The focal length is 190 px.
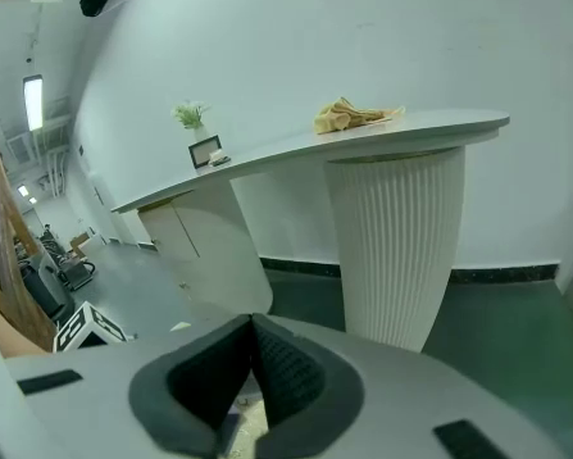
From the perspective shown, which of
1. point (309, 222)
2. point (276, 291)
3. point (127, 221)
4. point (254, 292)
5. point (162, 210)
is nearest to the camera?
point (162, 210)

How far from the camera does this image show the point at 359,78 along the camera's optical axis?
56.3 cm

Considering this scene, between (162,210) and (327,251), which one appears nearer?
(162,210)

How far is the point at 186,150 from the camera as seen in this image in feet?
3.393

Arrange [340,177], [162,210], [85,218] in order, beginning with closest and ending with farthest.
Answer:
[340,177]
[162,210]
[85,218]

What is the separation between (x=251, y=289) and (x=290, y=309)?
0.261m

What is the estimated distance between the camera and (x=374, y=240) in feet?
1.166

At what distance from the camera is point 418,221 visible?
0.990ft

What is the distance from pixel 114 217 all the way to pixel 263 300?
2.917 meters

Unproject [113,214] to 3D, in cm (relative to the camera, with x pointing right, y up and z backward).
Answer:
(-264.9, 22.0, -228.9)

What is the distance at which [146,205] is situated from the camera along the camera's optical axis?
20.97 inches

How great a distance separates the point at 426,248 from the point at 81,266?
309.8 centimetres

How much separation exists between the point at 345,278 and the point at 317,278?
0.620 meters

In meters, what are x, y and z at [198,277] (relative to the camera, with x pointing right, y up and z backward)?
(-0.333, -0.187, -0.681)

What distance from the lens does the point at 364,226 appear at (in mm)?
354

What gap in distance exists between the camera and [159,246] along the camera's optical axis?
2.030 ft

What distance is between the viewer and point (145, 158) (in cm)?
124.1

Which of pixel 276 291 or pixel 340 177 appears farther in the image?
pixel 276 291

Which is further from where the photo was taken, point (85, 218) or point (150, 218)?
point (85, 218)

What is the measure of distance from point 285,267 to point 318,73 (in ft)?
3.320

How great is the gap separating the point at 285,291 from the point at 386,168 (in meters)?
0.929

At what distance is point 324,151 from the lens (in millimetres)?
247

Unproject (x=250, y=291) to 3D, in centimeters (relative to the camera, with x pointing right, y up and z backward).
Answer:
(-15.5, -27.9, -83.7)
